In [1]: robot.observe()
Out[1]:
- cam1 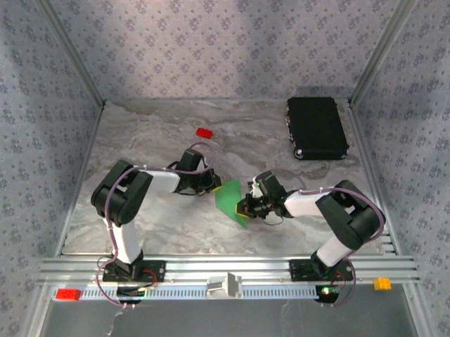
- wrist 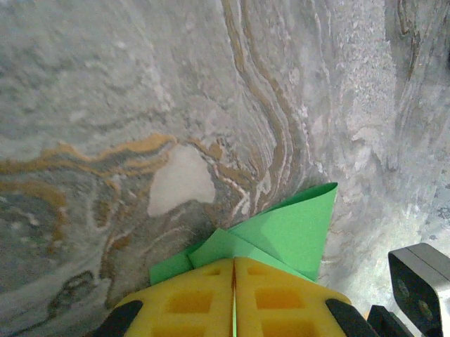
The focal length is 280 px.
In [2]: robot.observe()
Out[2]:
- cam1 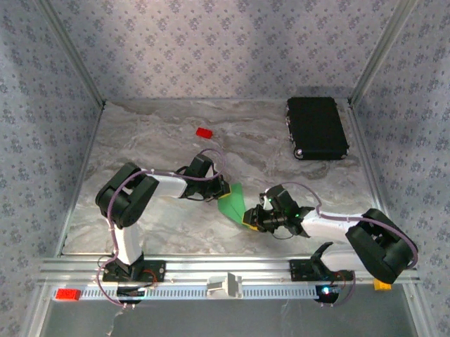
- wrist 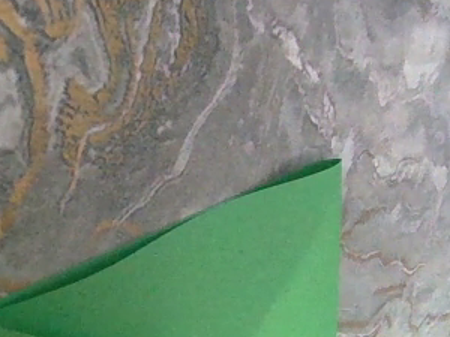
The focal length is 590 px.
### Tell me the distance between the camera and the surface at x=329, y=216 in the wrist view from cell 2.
around 11.4 centimetres

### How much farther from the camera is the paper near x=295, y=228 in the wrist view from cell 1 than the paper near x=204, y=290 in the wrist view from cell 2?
2.9 centimetres

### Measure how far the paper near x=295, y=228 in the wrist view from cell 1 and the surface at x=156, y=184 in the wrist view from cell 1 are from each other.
around 7.3 centimetres

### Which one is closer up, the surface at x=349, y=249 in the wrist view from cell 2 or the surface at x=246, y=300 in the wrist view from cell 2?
the surface at x=246, y=300 in the wrist view from cell 2

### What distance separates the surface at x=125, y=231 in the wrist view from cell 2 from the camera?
around 7.4 centimetres

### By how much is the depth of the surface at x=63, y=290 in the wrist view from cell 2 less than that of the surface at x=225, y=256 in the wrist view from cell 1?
2.0 centimetres

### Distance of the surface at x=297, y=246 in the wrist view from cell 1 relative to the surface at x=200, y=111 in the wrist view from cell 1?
around 8.2 centimetres

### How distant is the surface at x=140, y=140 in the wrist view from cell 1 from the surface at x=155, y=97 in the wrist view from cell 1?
around 1.0 centimetres

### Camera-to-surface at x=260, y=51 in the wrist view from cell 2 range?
around 8.9 centimetres

